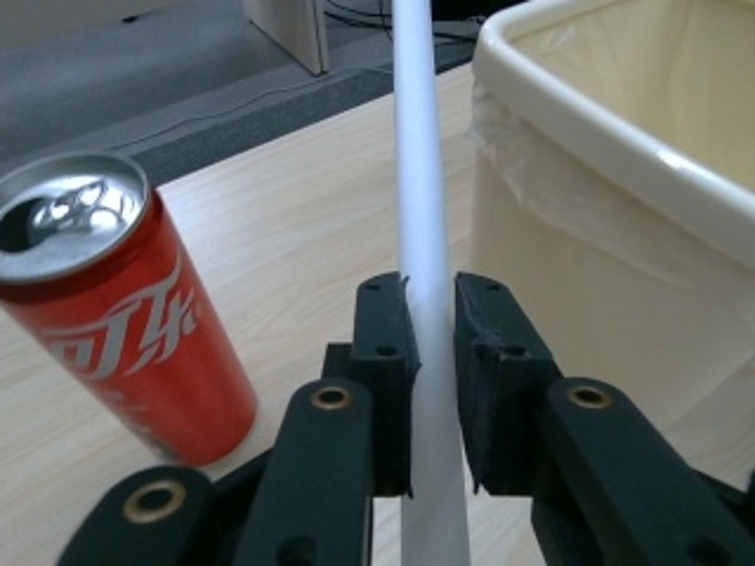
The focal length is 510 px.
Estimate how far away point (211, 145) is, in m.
1.479
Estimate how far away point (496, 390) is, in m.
0.076
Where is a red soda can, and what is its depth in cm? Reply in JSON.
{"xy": [67, 241], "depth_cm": 14.4}
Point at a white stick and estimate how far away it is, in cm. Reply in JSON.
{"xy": [432, 515], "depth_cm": 8.5}
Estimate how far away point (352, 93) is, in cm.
163.9
